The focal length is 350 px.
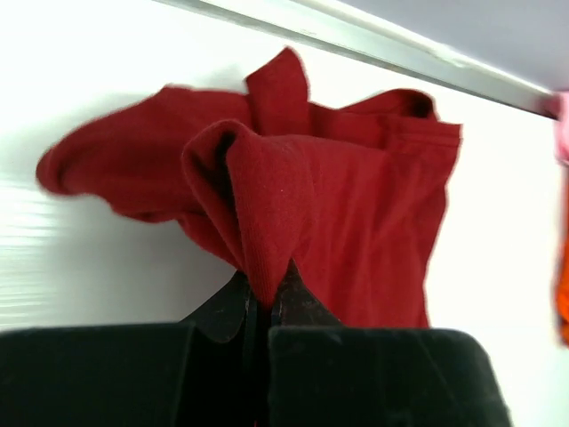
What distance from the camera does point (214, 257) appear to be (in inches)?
8.21

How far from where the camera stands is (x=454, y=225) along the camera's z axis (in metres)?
0.320

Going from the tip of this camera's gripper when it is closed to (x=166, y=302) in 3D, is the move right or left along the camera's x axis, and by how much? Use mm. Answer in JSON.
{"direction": "left", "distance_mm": 25}

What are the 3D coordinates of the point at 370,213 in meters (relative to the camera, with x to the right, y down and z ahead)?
(0.058, -0.003, 0.243)

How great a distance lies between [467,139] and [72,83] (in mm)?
313

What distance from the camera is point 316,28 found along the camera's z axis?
0.788 ft

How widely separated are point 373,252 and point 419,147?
3.62 inches

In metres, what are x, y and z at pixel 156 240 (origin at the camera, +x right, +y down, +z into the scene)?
(-0.072, 0.012, 0.192)

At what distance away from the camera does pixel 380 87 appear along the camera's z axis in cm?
26.5

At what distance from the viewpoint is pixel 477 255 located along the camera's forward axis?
1.124 feet

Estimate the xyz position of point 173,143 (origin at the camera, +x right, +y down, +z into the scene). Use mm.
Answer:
(-51, -33, 155)

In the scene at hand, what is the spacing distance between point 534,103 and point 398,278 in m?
0.287

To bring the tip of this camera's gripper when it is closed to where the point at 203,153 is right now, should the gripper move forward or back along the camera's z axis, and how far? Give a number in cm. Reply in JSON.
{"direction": "back", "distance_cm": 4.0}

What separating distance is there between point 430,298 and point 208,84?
255mm

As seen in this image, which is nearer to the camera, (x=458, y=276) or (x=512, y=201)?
(x=458, y=276)

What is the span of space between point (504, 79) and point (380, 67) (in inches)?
7.03

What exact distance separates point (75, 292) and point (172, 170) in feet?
0.275

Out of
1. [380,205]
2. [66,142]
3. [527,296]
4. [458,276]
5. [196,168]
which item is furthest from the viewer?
[527,296]

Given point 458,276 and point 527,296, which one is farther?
point 527,296

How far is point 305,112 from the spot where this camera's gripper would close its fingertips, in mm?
100

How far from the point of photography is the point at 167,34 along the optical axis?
188 mm

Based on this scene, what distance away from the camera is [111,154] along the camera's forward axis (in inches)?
5.88

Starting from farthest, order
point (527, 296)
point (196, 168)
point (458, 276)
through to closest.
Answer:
point (527, 296)
point (458, 276)
point (196, 168)

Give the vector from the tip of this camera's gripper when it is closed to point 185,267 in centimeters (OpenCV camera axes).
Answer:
(-5.3, 1.2, 5.1)

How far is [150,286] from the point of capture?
7.56 inches

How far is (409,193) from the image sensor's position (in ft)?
0.868
